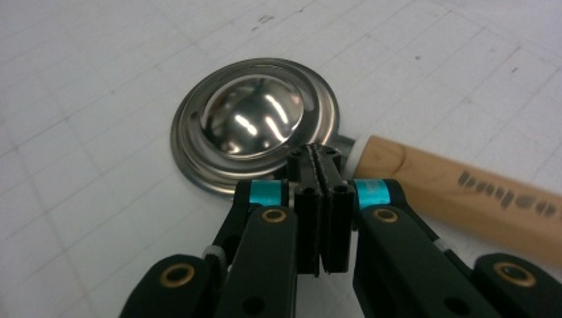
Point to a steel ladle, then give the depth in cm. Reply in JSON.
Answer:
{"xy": [255, 125], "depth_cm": 12.1}

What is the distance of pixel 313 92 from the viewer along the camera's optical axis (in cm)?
12.9

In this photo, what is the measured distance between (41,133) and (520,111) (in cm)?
21.4

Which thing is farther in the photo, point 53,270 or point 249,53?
point 249,53

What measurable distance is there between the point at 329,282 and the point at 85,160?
111 millimetres

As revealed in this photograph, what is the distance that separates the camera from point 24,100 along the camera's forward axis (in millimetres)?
139

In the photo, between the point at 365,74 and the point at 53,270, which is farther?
the point at 365,74

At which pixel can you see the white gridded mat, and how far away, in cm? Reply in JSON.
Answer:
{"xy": [98, 80], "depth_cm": 14.4}

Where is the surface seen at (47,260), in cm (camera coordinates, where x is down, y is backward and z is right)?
(3.7, -10.4, -8.5)

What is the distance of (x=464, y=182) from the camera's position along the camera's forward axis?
3.85 inches

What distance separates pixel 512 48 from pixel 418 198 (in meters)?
0.104

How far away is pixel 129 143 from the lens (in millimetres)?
125

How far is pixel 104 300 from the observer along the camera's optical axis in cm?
9.6

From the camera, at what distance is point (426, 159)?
103 mm

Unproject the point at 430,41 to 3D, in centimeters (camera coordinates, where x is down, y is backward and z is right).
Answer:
(-6.1, -14.7, 7.7)

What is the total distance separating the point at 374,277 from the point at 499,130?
0.328 feet

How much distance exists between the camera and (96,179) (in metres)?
0.118

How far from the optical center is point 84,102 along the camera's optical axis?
0.450 ft

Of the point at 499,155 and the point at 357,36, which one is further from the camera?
the point at 357,36
